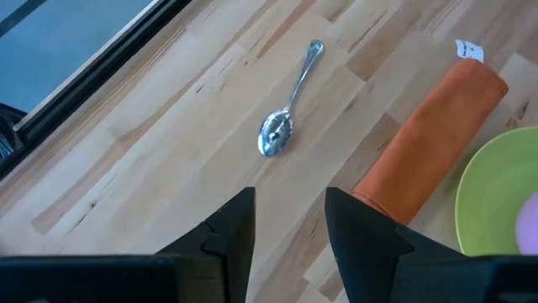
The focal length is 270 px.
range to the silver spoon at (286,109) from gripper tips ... 27 cm
